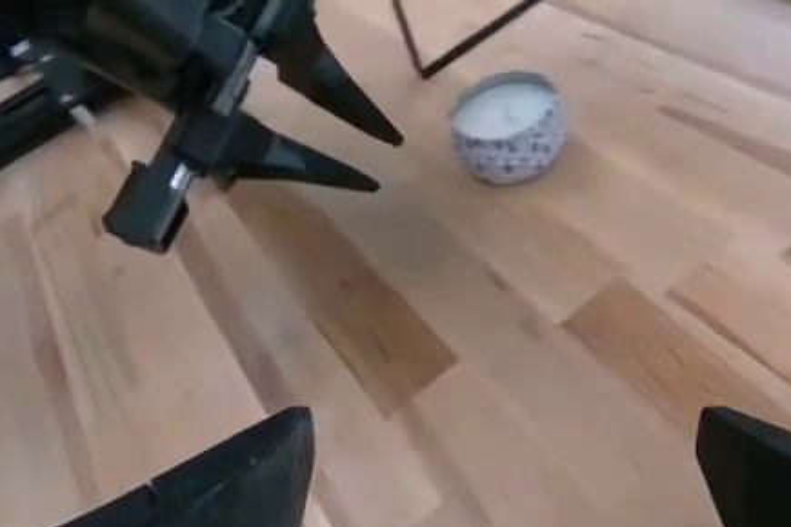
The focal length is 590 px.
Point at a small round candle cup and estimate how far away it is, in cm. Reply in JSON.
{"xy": [510, 129], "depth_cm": 30.2}
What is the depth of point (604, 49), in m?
0.38
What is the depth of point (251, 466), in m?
0.08
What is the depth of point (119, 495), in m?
0.28
